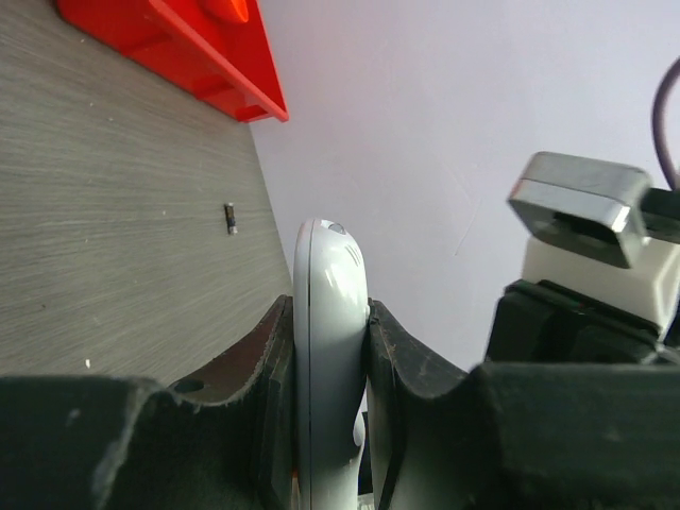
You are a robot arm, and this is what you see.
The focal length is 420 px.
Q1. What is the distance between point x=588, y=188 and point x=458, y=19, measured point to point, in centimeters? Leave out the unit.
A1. 71.7

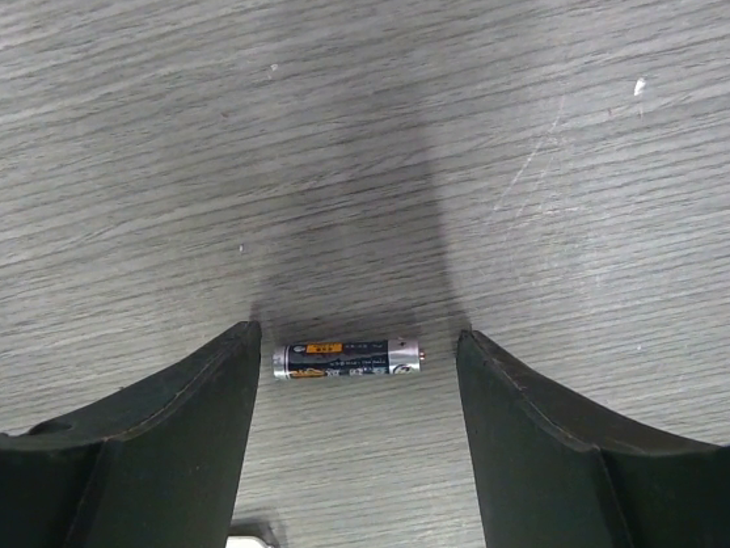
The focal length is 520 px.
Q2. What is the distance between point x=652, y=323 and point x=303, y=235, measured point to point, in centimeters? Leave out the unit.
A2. 10.3

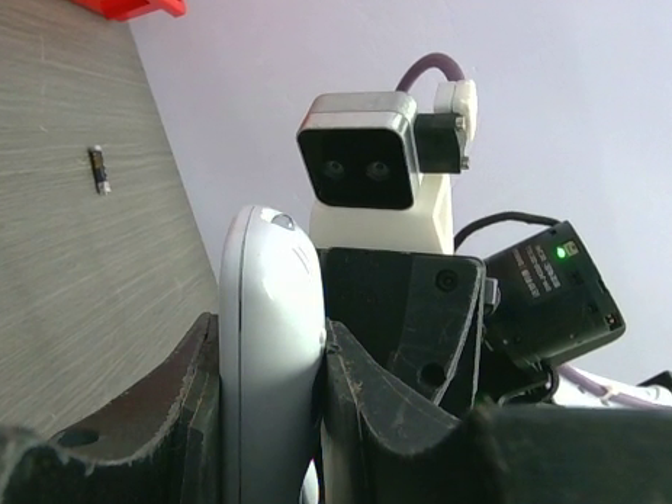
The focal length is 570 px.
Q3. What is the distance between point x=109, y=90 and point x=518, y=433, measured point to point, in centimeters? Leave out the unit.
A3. 58.9

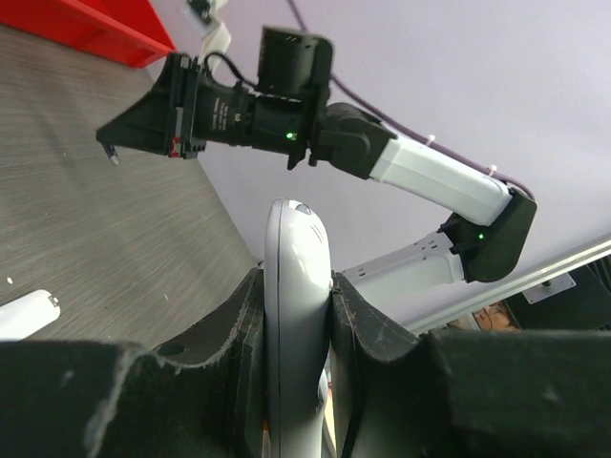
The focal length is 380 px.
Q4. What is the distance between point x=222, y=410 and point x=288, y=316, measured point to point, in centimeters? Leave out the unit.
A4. 4.5

